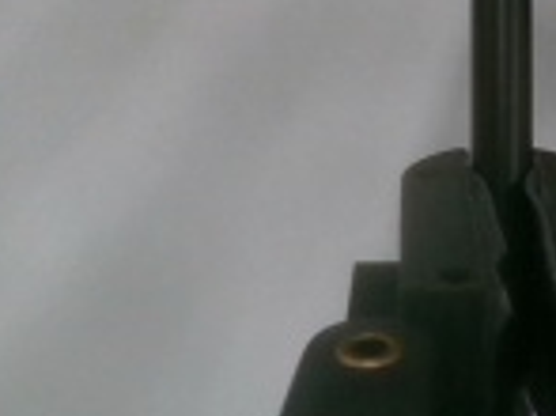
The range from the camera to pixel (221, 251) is 21cm.
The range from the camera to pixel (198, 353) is 19cm.
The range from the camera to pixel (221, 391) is 18cm.
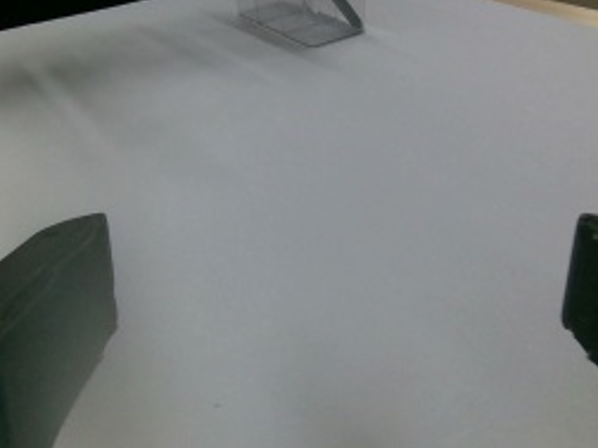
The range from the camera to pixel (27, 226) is 26cm.
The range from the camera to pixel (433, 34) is 41cm.
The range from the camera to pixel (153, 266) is 23cm.
